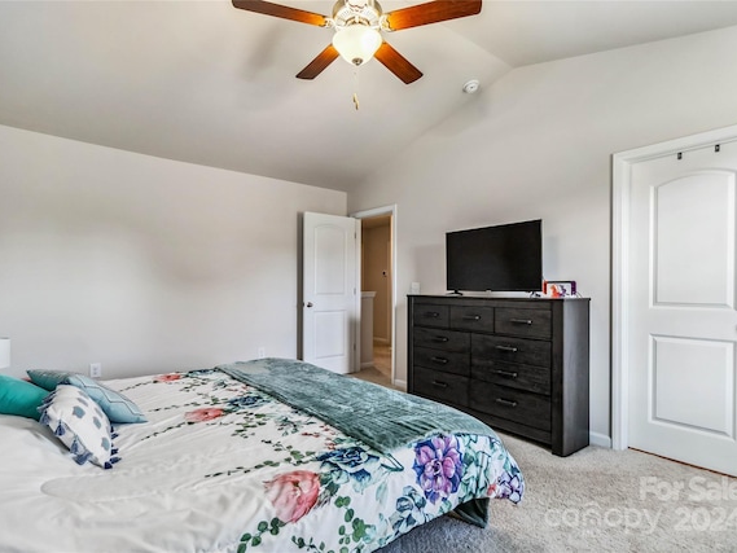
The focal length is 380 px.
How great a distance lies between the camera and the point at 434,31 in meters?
2.75

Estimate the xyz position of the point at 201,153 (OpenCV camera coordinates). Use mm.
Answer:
(-1612, -1185, 3617)

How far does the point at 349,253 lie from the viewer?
4804 mm

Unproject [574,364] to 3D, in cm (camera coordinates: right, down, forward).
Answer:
(141, 61, 265)

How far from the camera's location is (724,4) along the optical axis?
212 cm

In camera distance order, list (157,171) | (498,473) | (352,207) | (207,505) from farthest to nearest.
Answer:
(352,207)
(157,171)
(498,473)
(207,505)

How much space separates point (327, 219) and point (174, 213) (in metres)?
1.67

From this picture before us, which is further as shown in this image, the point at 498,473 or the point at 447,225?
the point at 447,225

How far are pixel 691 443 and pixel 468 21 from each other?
313 cm

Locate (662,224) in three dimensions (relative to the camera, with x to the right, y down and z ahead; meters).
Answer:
(1.97, -0.35, 2.60)

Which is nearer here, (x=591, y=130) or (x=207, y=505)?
(x=207, y=505)

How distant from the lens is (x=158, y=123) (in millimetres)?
3121

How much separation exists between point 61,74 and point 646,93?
394 centimetres

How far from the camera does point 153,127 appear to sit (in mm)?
3148

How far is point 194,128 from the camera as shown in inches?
129

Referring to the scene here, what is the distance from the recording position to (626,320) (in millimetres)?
2701

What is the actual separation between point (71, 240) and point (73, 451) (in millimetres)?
2671

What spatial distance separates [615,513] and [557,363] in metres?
0.88

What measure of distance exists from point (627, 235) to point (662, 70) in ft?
3.53

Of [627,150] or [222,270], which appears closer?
[627,150]

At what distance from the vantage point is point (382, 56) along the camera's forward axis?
212 cm

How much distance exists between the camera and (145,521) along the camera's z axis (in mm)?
926

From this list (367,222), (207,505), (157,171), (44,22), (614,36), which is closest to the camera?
(207,505)
